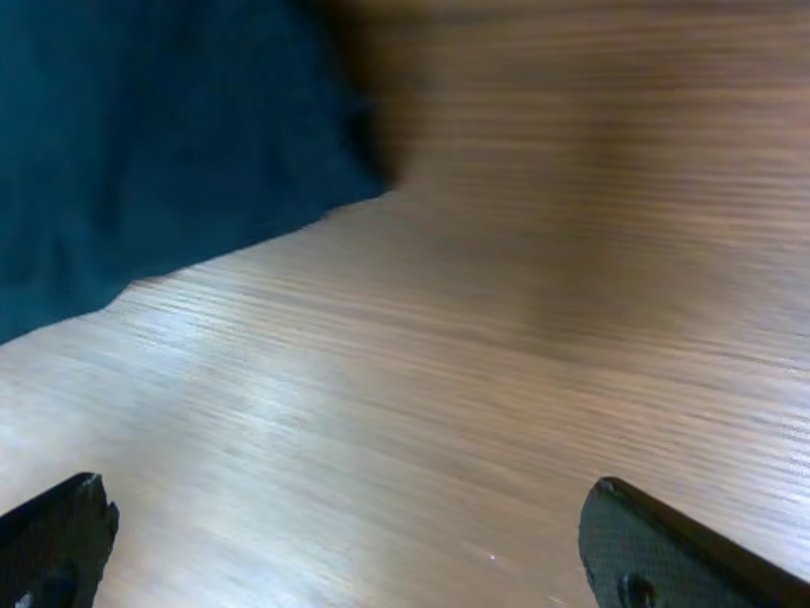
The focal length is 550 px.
The picture puts the navy garment at pixel (68, 144) at a depth of 180 millimetres.
The lateral shift required before the jaws line up with the navy garment at pixel (68, 144) is 93 millimetres left.
In image space, the end effector points at the navy garment at pixel (68, 144) after moving up.
